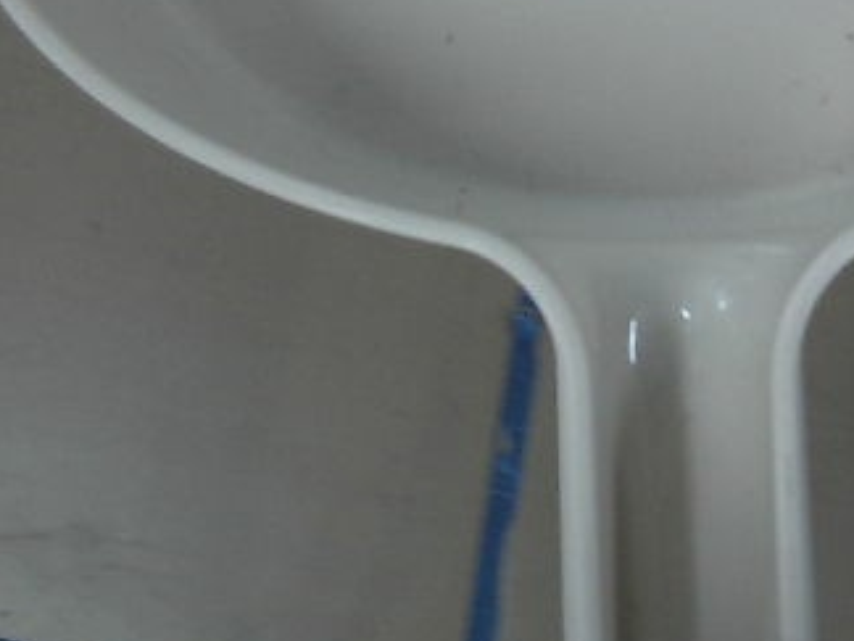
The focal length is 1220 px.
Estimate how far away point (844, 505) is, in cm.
38.1
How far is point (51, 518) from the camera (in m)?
0.379
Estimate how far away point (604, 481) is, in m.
0.148
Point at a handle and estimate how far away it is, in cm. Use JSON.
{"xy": [686, 571], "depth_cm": 14.5}
